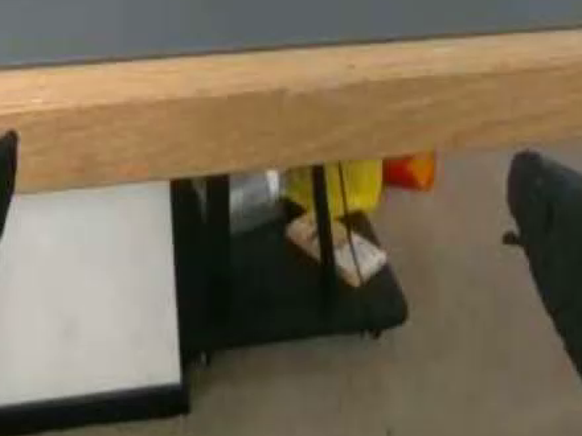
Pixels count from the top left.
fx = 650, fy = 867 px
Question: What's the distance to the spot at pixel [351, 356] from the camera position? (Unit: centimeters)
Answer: about 133.4 cm

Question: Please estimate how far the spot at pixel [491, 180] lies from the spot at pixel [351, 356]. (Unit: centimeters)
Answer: about 69.4 cm

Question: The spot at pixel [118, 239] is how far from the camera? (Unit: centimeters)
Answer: about 105.3 cm

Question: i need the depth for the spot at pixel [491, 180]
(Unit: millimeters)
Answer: about 1809 mm

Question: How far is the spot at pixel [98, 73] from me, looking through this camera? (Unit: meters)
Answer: about 0.206 m

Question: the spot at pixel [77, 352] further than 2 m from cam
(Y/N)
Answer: N

